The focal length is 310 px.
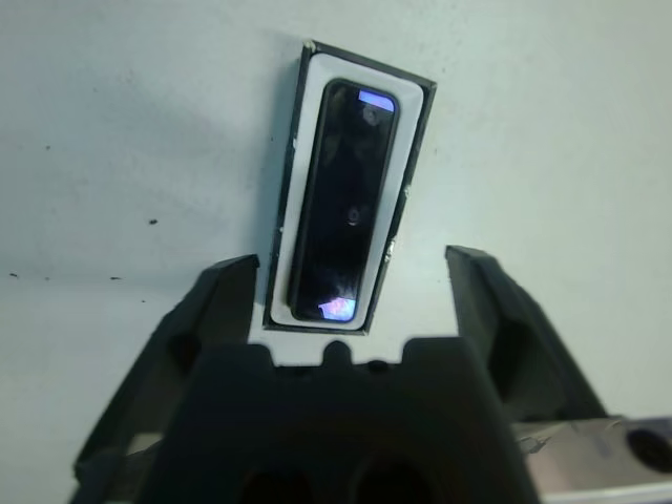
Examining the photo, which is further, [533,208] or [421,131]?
[533,208]

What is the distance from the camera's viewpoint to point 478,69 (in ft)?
0.45

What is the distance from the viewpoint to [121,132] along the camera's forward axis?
113 millimetres

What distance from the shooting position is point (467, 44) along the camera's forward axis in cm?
13.1

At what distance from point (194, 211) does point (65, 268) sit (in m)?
0.06

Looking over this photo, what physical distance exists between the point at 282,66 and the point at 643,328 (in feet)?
1.00

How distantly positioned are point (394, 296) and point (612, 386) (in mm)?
227

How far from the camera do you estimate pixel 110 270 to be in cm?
12.9

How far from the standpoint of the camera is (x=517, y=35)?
0.13 meters

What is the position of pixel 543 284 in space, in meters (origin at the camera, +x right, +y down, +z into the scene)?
(0.121, 0.009, 0.192)

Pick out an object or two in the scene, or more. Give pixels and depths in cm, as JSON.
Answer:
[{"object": "box", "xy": [407, 159], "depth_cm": 12.1}]

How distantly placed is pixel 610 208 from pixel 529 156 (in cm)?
7.3

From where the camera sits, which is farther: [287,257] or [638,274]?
[638,274]

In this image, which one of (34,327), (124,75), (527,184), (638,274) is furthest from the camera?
(638,274)

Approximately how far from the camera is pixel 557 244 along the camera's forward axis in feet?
0.60

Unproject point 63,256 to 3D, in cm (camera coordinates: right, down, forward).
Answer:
(-11.3, -0.5, 12.3)

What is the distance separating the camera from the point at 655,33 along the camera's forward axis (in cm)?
15.1

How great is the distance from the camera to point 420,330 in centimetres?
18.1
